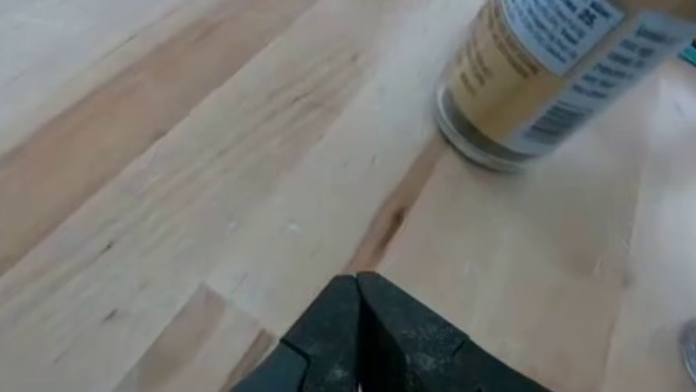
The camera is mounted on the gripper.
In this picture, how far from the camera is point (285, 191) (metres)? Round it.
0.19 m
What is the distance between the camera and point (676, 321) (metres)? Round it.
0.23 m
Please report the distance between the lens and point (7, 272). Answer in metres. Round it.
0.14 m
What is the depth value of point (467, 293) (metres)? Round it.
0.20 m
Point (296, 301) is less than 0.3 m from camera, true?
yes
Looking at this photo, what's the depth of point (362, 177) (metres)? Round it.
0.21 m
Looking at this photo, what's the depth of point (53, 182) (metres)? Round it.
0.16 m
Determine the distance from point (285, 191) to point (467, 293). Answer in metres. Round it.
0.08 m
